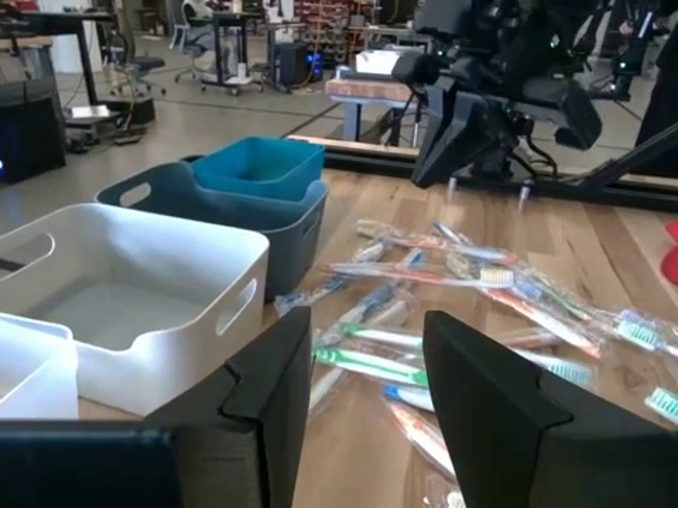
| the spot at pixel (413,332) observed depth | 358 millimetres |
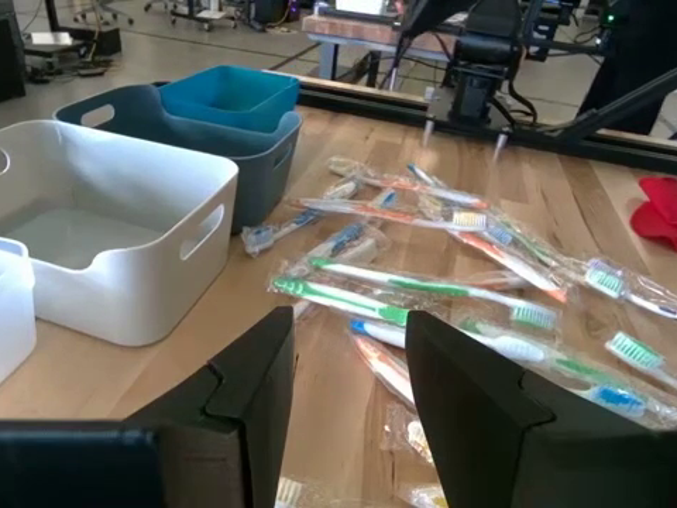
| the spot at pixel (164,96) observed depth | 504 millimetres |
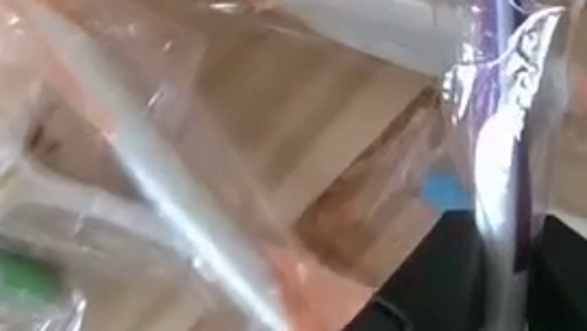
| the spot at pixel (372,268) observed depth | 152 millimetres |
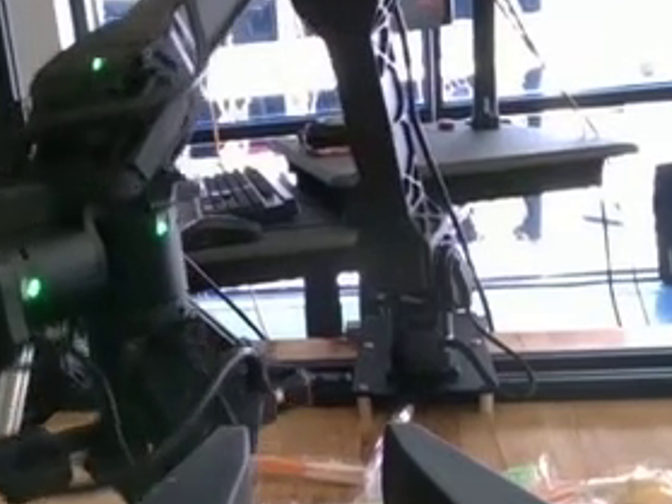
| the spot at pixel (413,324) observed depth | 710 millimetres |
